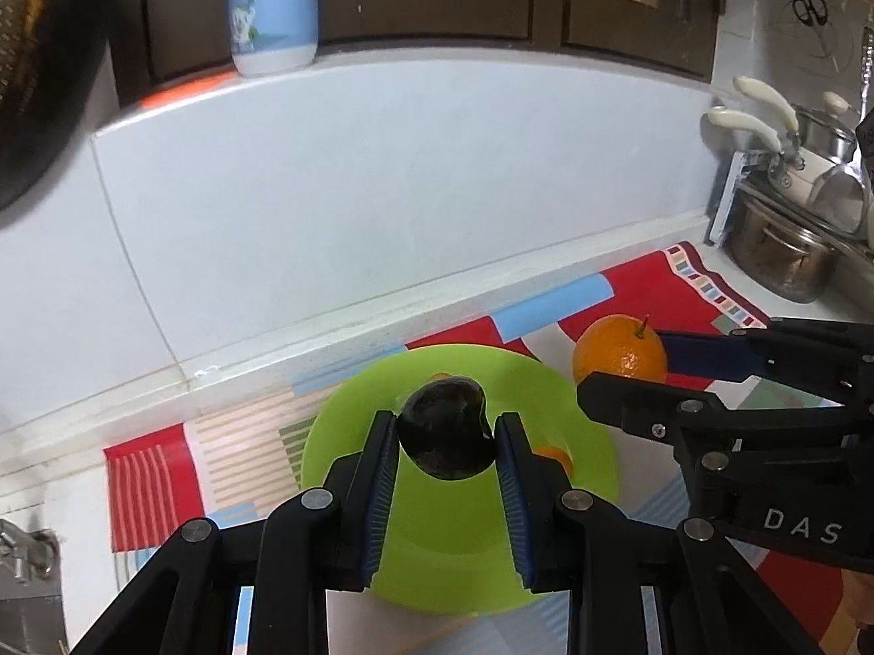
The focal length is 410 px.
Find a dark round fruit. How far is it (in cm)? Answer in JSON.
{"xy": [445, 427], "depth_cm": 10.7}
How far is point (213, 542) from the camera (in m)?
0.06
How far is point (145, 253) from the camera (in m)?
0.21
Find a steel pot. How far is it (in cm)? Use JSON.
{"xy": [777, 261], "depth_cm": 43.7}
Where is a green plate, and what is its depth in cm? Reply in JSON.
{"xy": [438, 560], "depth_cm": 21.8}
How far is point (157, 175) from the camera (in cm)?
19.1
